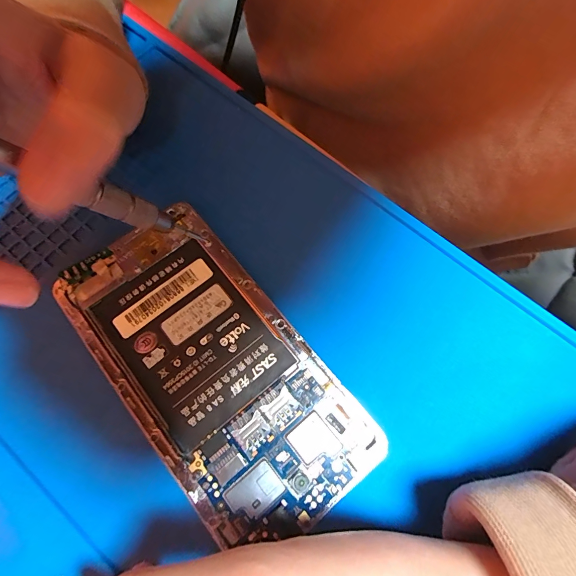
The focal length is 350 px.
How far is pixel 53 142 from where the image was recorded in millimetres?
88

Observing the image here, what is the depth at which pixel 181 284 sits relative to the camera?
15.2 centimetres

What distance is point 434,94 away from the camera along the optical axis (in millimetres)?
236

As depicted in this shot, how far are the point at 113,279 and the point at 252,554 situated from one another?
0.385 feet

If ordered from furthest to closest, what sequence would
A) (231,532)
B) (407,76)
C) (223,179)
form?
(407,76) → (223,179) → (231,532)

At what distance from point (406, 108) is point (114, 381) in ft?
0.876

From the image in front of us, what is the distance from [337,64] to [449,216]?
0.155m

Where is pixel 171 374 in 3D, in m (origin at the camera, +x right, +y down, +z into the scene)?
(-0.047, 0.035, 0.141)

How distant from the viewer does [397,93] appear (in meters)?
0.260

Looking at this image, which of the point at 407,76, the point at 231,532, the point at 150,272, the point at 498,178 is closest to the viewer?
the point at 231,532

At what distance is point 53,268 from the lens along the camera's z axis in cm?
15.8

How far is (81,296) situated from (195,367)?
0.059 metres

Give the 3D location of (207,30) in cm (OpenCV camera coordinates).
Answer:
(-11.0, -35.4, 47.6)

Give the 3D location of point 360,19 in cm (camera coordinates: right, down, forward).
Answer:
(5.0, -18.4, 23.6)

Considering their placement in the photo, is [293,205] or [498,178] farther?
[498,178]

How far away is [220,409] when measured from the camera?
5.40 inches

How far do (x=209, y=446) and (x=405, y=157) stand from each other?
0.268 m

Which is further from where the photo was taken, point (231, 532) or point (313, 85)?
point (313, 85)

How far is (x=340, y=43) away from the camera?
0.873 feet

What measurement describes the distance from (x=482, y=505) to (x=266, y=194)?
0.500 ft

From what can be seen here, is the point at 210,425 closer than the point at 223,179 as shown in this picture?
Yes

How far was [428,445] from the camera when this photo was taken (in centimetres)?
14.0

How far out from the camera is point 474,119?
223 millimetres
